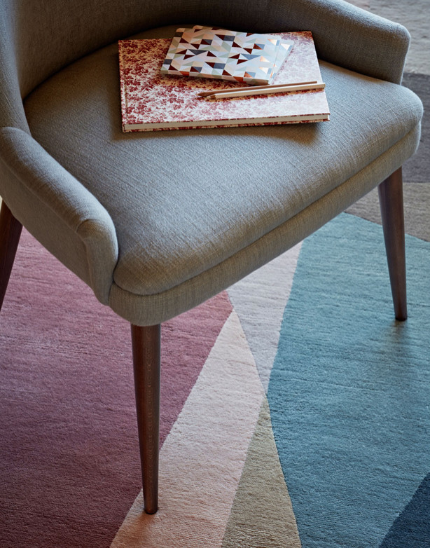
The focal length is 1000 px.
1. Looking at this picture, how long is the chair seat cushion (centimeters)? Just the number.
49
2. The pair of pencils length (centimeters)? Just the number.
18
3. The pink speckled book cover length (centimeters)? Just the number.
30
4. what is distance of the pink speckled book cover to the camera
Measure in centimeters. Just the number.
144
